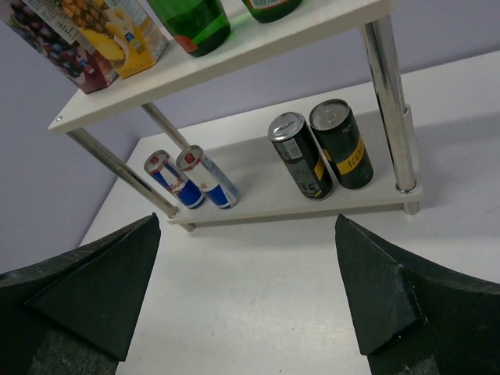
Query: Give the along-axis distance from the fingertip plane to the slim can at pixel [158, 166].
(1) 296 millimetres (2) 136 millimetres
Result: (1)
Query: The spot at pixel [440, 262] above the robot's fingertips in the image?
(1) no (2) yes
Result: (1)
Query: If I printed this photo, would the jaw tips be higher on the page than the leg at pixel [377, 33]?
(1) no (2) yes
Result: (1)
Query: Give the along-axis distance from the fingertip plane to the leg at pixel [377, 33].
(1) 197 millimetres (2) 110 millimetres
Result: (1)
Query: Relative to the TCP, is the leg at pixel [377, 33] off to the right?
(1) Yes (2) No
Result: (1)
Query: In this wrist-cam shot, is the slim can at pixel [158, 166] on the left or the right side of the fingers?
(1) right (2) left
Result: (2)
